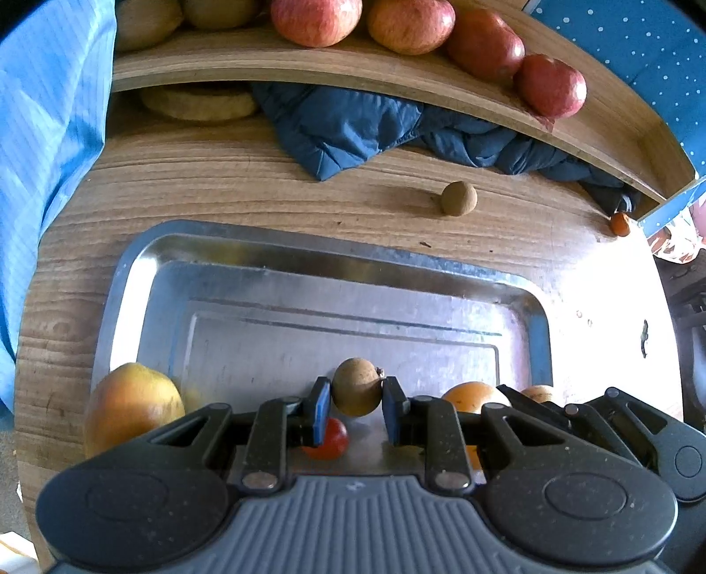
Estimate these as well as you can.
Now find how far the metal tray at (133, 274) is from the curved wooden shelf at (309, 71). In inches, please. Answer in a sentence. From the curved wooden shelf at (309, 71) to the metal tray at (133, 274) it is 6.7 inches.
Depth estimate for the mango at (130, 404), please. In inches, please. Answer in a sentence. The z-distance from the camera to the mango at (130, 404) is 4.3 inches.
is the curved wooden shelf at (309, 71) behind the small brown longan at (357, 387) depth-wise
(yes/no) Yes
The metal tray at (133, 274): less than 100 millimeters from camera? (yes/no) No
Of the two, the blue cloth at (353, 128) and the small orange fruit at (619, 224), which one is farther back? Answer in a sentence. Of the blue cloth at (353, 128) and the small orange fruit at (619, 224), the more remote from the camera is the small orange fruit.
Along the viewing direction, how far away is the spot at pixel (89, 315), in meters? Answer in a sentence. Measured from the camera, the spot at pixel (89, 315) is 0.156 meters away.
